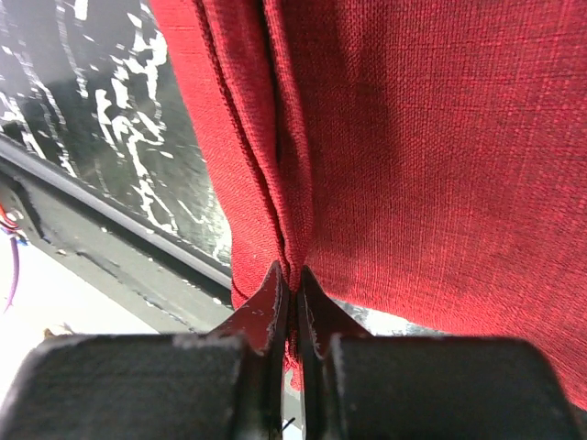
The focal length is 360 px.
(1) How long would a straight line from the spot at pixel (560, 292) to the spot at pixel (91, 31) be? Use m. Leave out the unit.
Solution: 0.215
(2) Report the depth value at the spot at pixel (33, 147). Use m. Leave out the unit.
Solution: 0.264
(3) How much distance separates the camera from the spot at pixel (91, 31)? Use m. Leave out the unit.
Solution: 0.160
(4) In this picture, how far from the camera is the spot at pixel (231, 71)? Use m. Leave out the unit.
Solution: 0.106
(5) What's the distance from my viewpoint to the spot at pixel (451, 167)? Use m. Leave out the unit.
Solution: 0.110
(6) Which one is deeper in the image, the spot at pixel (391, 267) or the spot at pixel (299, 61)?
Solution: spot at pixel (391, 267)
